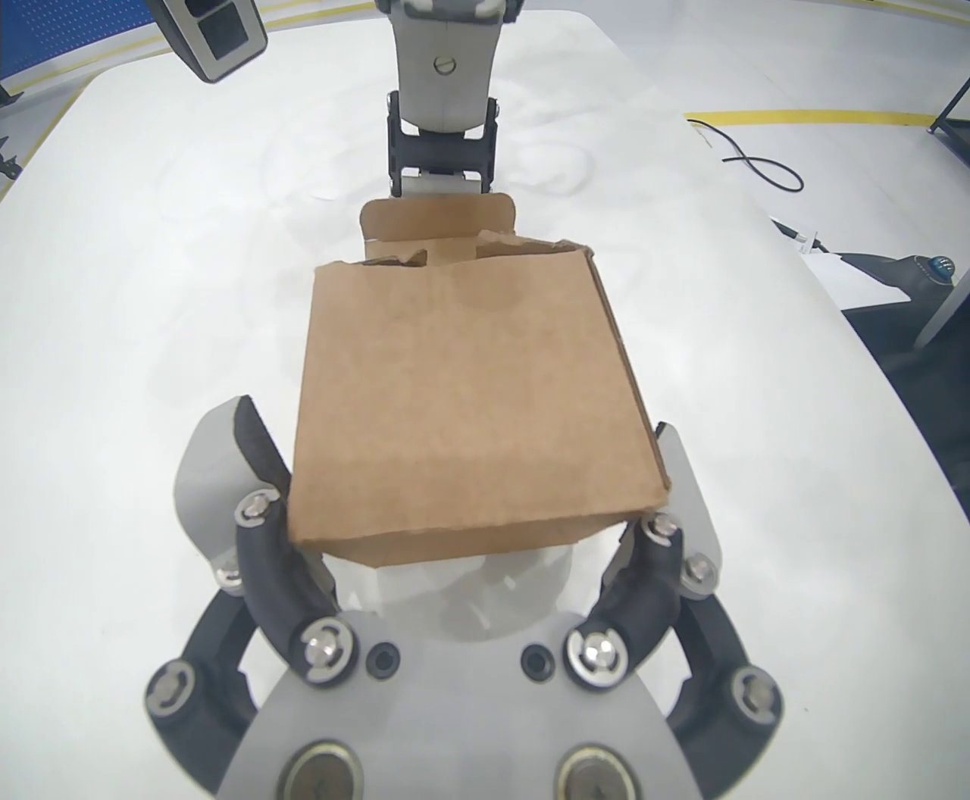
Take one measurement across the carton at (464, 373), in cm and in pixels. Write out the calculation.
Physical span ≈ 8.2 cm
Endpoints: (302, 392), (625, 355)
Span in the image = √((625 - 302)² + (392 - 355)²) = 325 px
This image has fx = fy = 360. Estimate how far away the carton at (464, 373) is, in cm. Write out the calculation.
Distance = focal length · physical span / span in the image = 360 · 8.2 / 325 = 9.1 cm
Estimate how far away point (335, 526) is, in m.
0.075
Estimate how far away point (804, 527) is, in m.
0.147
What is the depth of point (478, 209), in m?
0.168
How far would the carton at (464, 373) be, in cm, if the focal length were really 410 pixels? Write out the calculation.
Distance = focal length · physical span / span in the image = 410 · 8.2 / 325 = 10.3 cm
